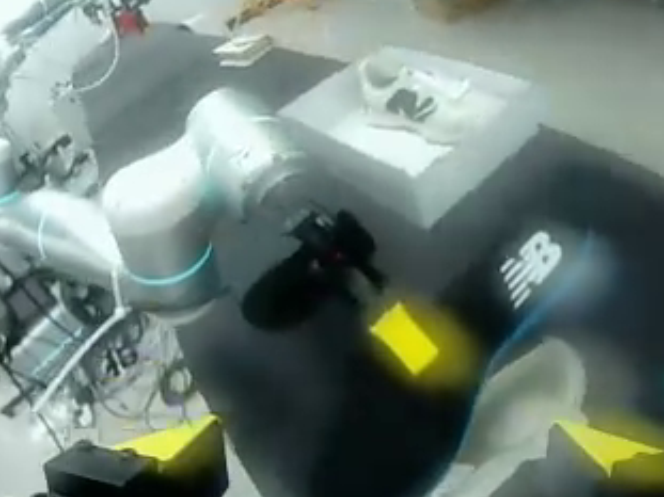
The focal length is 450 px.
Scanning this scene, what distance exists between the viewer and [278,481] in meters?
0.471

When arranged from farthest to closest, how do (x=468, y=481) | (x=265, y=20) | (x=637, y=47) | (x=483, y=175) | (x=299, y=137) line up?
(x=265, y=20), (x=637, y=47), (x=299, y=137), (x=483, y=175), (x=468, y=481)

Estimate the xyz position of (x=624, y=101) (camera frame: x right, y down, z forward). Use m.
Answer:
(1.429, -0.760, 1.818)

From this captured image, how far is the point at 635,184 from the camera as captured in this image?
0.554 meters

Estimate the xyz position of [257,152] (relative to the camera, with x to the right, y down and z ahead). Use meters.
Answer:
(-0.064, -0.081, 0.374)

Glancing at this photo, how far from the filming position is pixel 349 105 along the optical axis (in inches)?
35.22

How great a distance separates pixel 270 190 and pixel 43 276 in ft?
6.336

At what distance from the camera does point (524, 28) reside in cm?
258.6

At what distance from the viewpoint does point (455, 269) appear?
57.5 centimetres

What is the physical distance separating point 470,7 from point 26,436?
391.5 centimetres

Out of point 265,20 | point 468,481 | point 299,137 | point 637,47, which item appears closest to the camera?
point 468,481

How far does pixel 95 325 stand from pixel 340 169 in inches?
64.72

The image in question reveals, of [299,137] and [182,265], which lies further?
[299,137]

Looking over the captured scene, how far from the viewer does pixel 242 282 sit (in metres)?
0.706

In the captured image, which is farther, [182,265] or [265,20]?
[265,20]

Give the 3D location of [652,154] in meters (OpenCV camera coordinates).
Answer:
(1.348, -0.421, 1.542)

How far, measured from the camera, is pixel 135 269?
427 millimetres

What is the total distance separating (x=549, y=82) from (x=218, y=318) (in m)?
2.188

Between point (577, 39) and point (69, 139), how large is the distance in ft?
13.900

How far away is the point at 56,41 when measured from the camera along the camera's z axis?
3.158 m

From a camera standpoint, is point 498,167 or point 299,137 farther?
point 299,137

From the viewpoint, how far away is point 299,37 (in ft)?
12.222

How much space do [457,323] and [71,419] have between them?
2.020 meters
